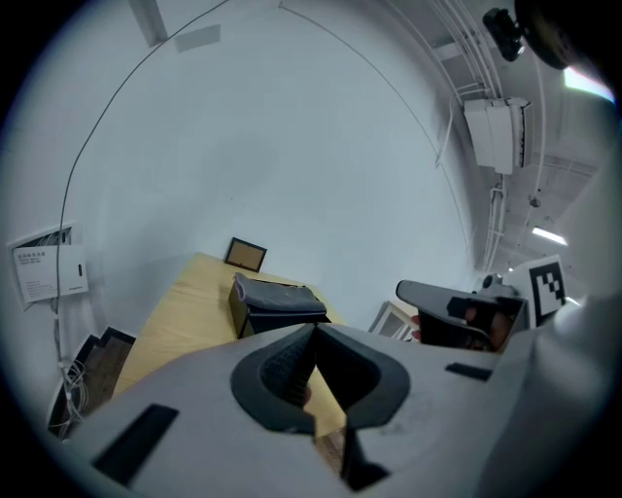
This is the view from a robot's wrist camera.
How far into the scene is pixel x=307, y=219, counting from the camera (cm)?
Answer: Around 65.8 cm
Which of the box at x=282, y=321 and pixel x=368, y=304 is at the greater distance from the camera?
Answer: Pixel x=368, y=304
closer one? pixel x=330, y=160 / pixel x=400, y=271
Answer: Pixel x=330, y=160
